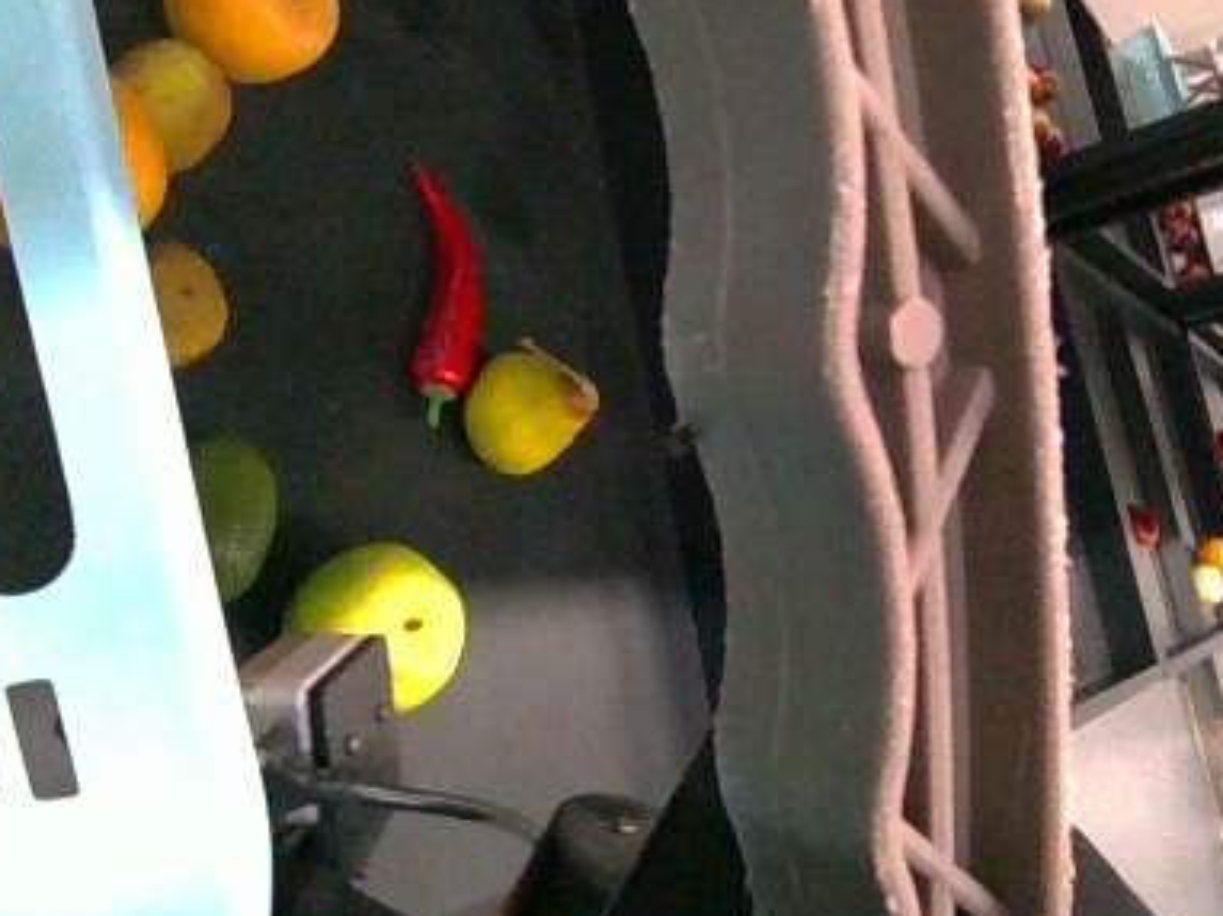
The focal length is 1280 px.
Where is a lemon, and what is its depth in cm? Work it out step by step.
Location: (382, 590)
Opposite edges: (322, 567), (456, 666)
Apparent span = sqrt((456 - 322)^2 + (666 - 567)^2) = 167 px
Real span: about 7.6 cm
Depth = focal length * real span / apparent span = 1280 * 7.6 / 167 = 58.3 cm
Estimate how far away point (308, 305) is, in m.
0.665
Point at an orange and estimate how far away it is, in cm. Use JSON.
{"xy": [254, 1], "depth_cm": 61.2}
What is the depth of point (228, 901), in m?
0.245
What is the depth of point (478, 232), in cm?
80.9
